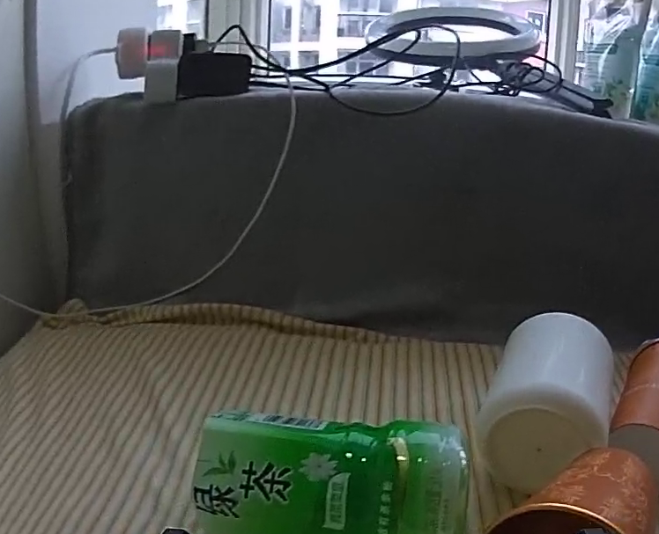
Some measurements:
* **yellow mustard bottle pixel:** no yellow mustard bottle visible
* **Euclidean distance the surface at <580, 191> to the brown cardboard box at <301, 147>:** not in this picture
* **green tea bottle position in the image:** <331, 486>
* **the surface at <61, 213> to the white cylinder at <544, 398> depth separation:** 0.269 metres
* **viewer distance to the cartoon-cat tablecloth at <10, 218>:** not in this picture
